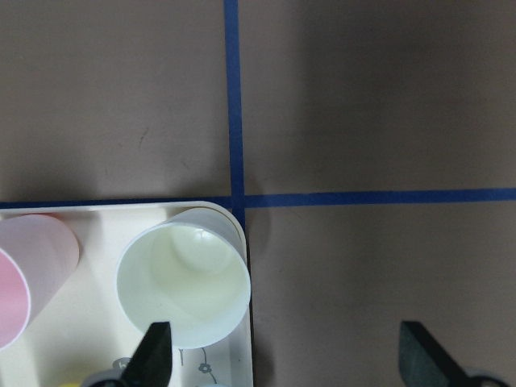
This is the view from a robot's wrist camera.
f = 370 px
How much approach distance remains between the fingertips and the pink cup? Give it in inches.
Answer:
3 in
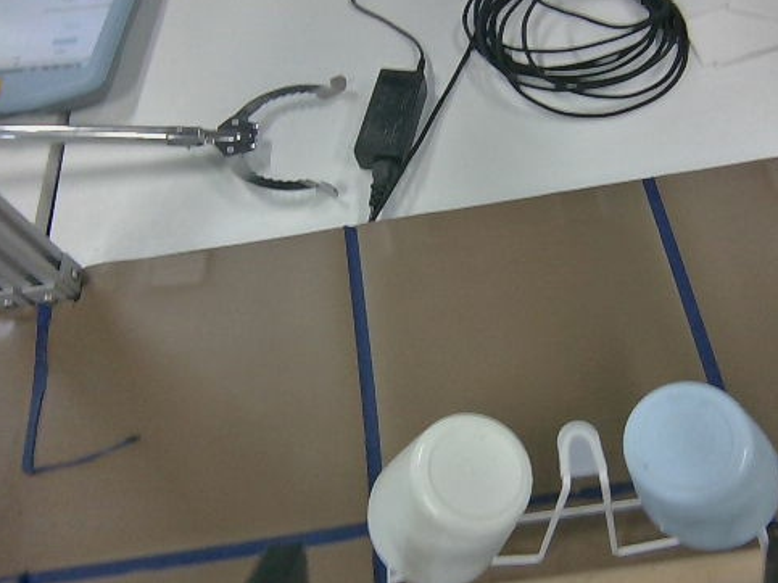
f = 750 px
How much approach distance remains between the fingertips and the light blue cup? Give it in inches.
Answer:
8 in
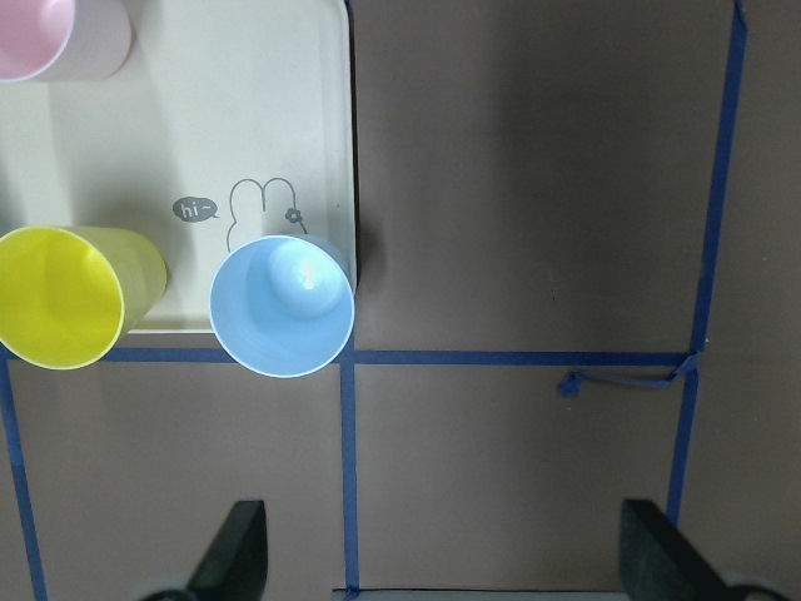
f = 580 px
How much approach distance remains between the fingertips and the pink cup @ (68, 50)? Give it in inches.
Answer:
5 in
